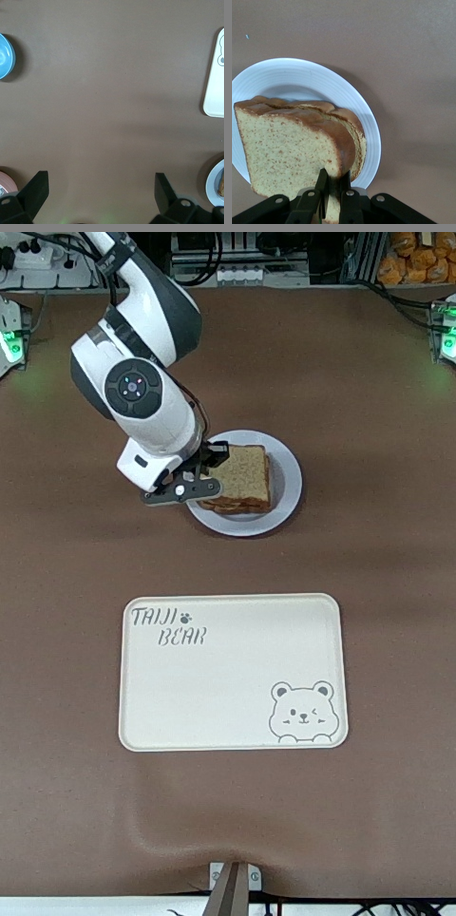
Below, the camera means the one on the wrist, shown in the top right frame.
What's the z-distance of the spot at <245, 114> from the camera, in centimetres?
18 cm.
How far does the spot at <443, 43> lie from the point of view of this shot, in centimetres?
19 cm.
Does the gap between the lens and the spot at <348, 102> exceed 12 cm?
Yes.
